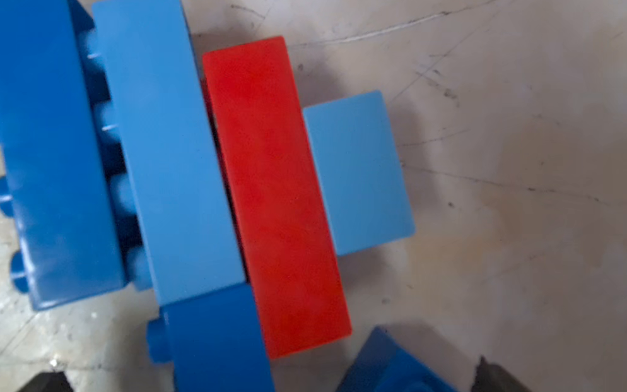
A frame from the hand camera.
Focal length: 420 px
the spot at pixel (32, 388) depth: 8.3 centimetres
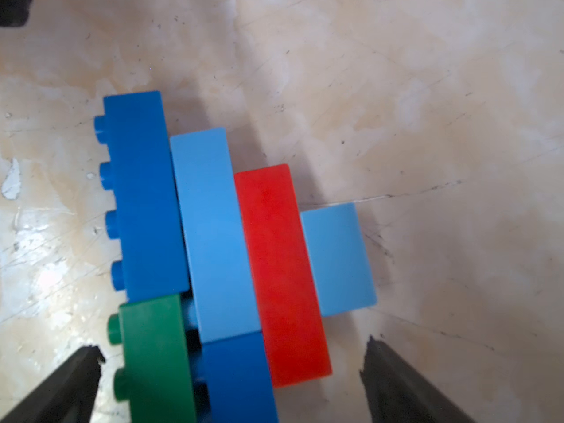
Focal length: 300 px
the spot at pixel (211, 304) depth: 9.4 centimetres
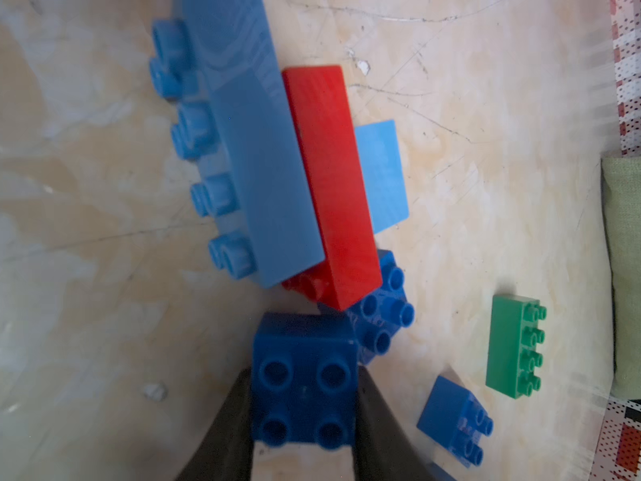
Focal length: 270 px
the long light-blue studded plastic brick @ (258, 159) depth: 6.4 centimetres
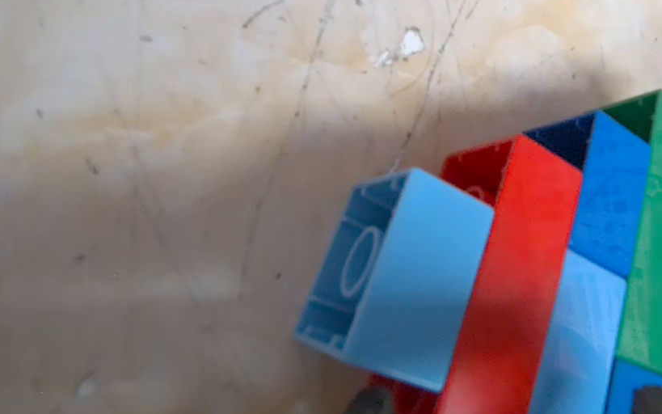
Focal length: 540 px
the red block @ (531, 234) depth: 10.3 centimetres
